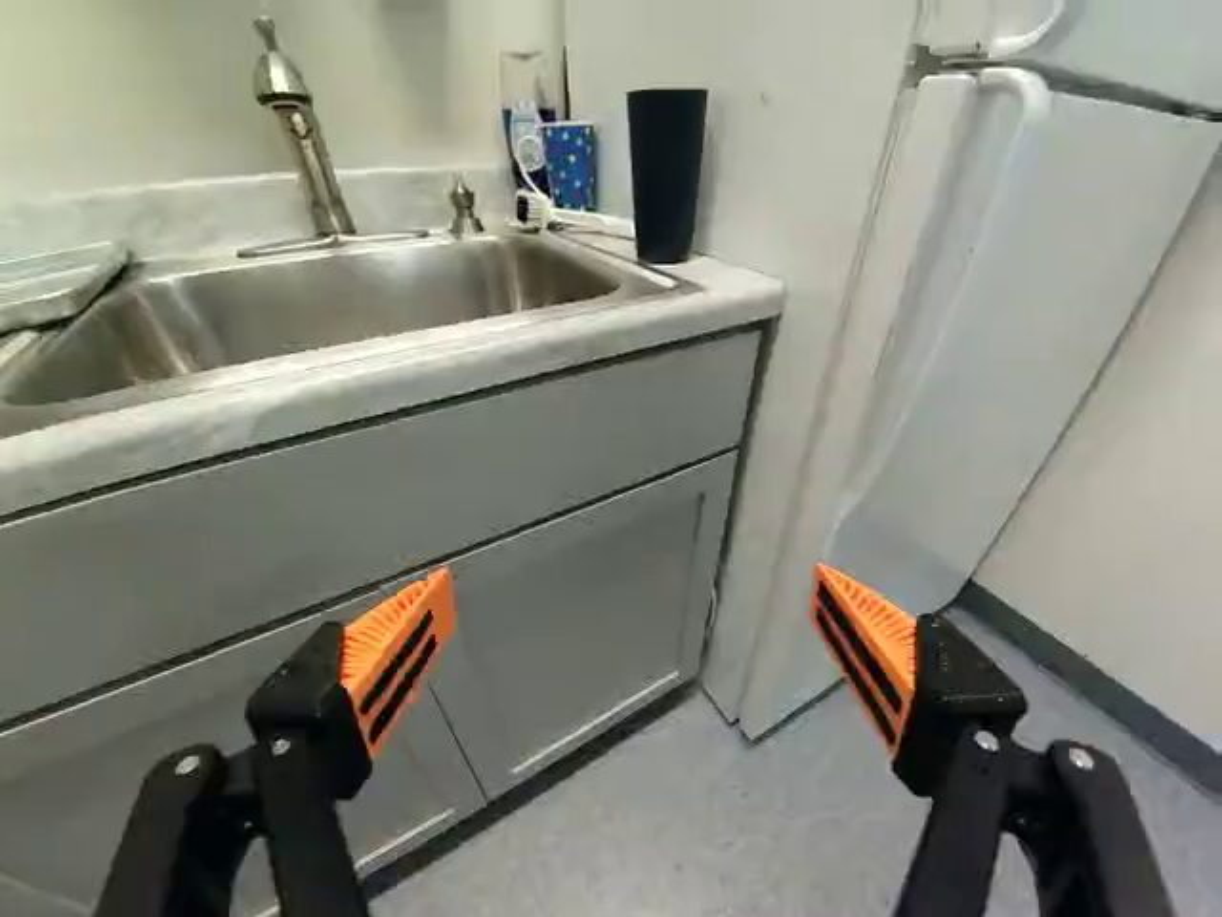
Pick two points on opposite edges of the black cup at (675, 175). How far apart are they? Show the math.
Actual span ≈ 7.4 cm
Edge pixels: (632, 175), (699, 175)
Apparent span = 699 − 632 = 67 px
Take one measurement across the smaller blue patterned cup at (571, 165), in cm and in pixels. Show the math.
Actual span ≈ 7.5 cm
Edge pixels: (547, 165), (594, 165)
Apparent span = 594 − 547 = 47 px
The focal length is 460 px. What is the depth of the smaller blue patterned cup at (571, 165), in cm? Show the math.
Depth = focal length × actual span / apparent span = 460 × 7.5 / 47 = 73.4 cm
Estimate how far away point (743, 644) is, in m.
0.776
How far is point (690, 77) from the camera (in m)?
0.521
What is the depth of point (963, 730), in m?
0.107
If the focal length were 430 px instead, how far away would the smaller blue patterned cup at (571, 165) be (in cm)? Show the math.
Depth = focal length × actual span / apparent span = 430 × 7.5 / 47 = 68.6 cm
